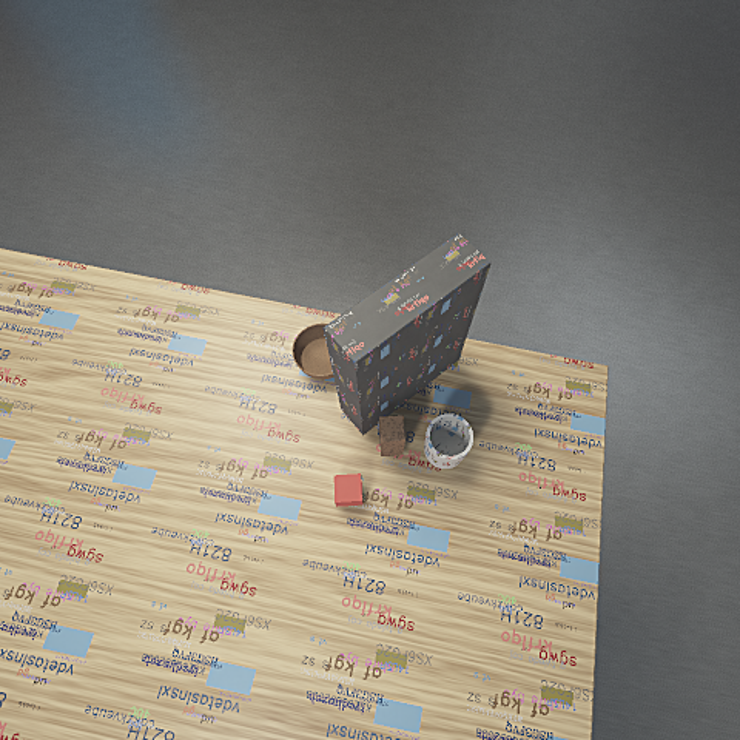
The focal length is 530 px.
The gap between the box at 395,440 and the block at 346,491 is 3.9 cm.
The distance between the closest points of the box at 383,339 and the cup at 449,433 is 5.5 cm.
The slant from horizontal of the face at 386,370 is 90°.
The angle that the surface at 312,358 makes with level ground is 0°.
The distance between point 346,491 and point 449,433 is 15.9 cm.
